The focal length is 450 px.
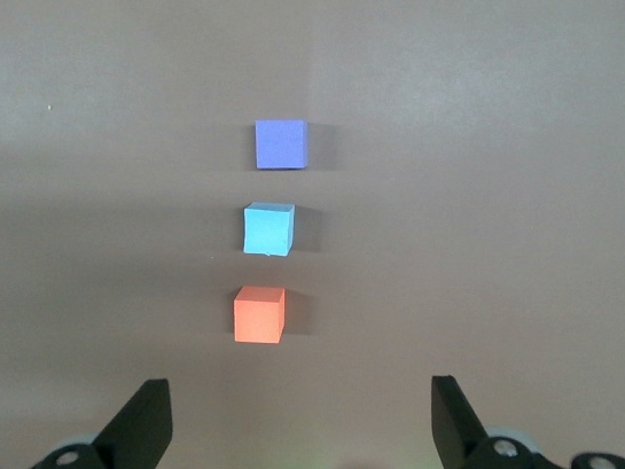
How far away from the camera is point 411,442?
27.48 inches

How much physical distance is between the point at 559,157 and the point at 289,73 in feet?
1.25

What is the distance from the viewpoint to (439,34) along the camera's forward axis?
562 mm

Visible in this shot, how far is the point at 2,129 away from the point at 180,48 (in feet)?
0.94

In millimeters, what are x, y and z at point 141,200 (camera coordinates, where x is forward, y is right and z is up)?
(649, -246, 50)

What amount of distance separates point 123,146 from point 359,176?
13.24 inches

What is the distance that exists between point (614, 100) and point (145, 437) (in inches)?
26.05

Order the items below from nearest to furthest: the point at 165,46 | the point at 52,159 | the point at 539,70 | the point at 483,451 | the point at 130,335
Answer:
the point at 483,451, the point at 539,70, the point at 165,46, the point at 52,159, the point at 130,335

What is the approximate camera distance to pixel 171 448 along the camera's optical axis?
0.74 metres

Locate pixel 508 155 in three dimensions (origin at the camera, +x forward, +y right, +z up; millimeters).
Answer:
(588, 266, 108)

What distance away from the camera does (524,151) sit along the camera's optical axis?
586mm

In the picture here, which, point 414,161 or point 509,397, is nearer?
point 414,161

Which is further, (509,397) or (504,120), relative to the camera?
(509,397)

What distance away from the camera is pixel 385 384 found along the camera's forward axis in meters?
0.68

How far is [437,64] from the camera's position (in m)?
0.57

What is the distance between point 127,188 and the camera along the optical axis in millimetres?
647

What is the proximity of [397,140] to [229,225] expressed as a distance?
265 millimetres

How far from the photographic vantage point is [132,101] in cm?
61.8

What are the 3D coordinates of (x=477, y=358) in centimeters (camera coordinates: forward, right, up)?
(65.7, 24.7, -18.5)

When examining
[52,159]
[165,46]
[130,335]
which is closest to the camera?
[165,46]

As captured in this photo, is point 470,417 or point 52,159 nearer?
point 470,417

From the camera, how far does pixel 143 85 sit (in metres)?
0.61

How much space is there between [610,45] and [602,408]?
0.52 meters
